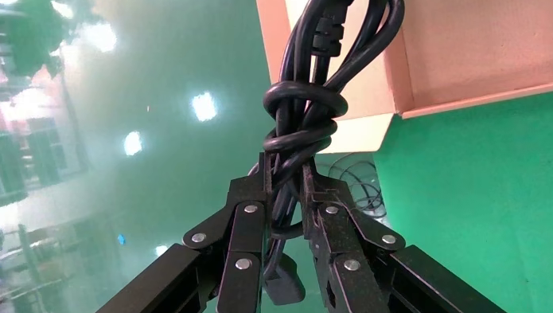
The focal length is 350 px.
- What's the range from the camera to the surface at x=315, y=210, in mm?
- From the viewpoint of this photo, the surface at x=315, y=210 is 129 mm away.
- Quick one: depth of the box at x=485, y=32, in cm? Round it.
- The distance between the lens and the box at x=485, y=32 is 41 cm.
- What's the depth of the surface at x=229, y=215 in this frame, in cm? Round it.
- Relative to the camera, the surface at x=229, y=215 sits at a depth of 12 cm.
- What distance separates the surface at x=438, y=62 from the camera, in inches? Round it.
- Seen from the camera, the surface at x=438, y=62 lies at a depth of 18 in.
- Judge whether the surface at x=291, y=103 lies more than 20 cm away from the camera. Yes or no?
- No.
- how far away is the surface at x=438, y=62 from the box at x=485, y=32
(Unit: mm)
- The vector from the box at x=485, y=32 to the surface at x=438, y=62 has a length of 59 mm.
